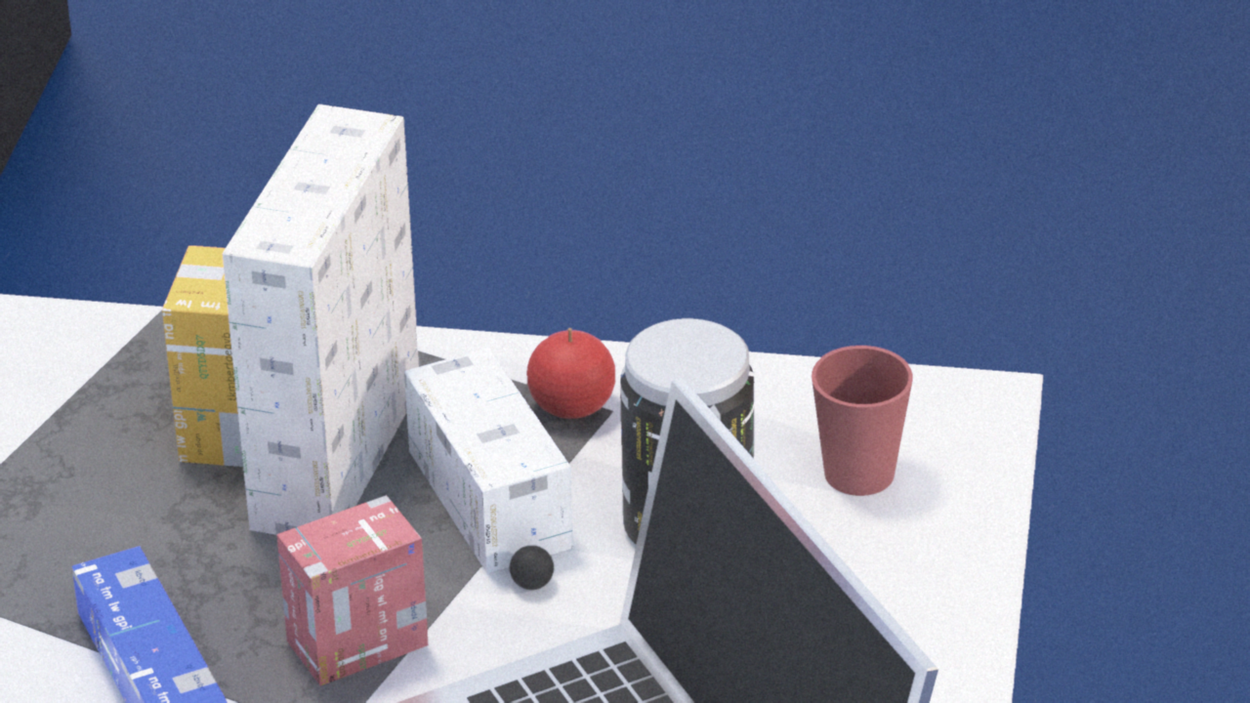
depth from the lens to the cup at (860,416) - 2.41 m.
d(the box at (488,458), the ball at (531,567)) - 0.08 m.
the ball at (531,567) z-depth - 2.37 m.
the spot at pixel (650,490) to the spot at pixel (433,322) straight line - 1.37 m.
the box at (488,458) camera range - 2.39 m.
